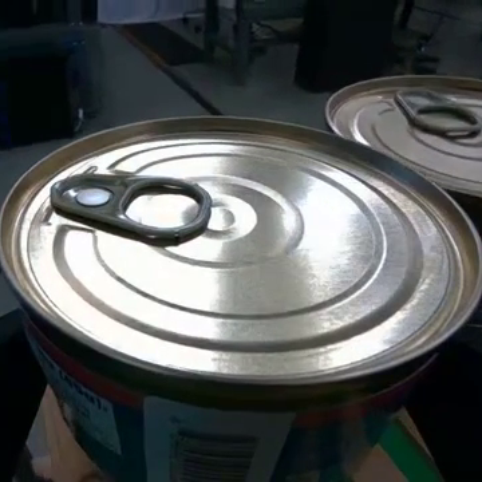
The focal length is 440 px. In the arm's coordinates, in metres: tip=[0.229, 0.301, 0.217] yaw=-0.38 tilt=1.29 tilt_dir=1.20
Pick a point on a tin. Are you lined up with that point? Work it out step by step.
Tin: pixel (243, 265)
Spot straight below the gripper: (222, 320)
Gap right in the image ≈ 0.002 m
Gap up in the image ≈ -0.013 m (measured in the arm's xy plane; from this camera angle, the point appears above the landing spot)
Image right, in the arm's axes = (cos(yaw), sin(yaw)) = (cos(-0.38), sin(-0.38)) = (0.929, -0.371)
Image up, in the arm's axes = (-sin(yaw), cos(yaw)) = (0.371, 0.929)
Move = gap right × image right + gap up × image up = 0.002 × (0.929, -0.371) + (-0.013) × (0.371, 0.929) = (-0.003, -0.013) m
New position = tip + move = (0.229, 0.301) + (-0.003, -0.013) = (0.226, 0.288) m
Length of the move = √((-0.003)² + (-0.013)²) = 0.013 m
Lined up (within 0.02 m)? 0.013 < 0.02, so yes
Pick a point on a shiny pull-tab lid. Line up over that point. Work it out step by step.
Shiny pull-tab lid: pixel (91, 196)
Spot straight below the gripper: (222, 320)
Gap right in the image ≈ -0.028 m
Gap up in the image ≈ 0.004 m
Image right, in the arm's axes = (cos(yaw), sin(yaw)) = (cos(-0.38), sin(-0.38)) = (0.929, -0.371)
Image up, in the arm's axes = (-sin(yaw), cos(yaw)) = (0.371, 0.929)
Move = gap right × image right + gap up × image up = -0.028 × (0.929, -0.371) + 0.004 × (0.371, 0.929) = (-0.025, 0.014) m
New position = tip + move = (0.229, 0.301) + (-0.025, 0.014) = (0.204, 0.315) m
Length of the move = √((-0.025)² + 0.014²) = 0.029 m
Already lined up (within 0.02 m)? 0.029 ≥ 0.02, so no
